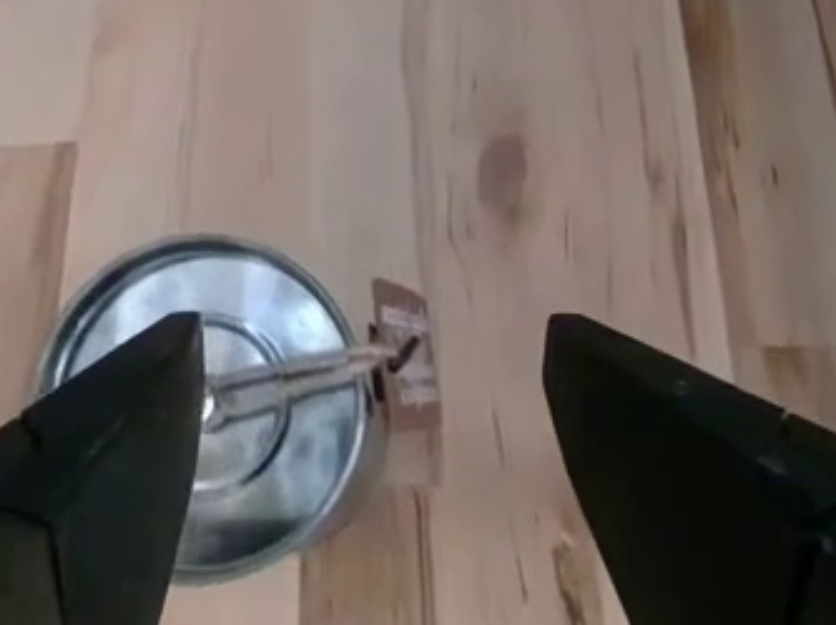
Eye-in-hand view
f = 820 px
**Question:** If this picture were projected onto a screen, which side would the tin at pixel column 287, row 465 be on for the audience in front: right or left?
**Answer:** left

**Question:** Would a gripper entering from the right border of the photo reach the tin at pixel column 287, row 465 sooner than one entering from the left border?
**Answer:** no

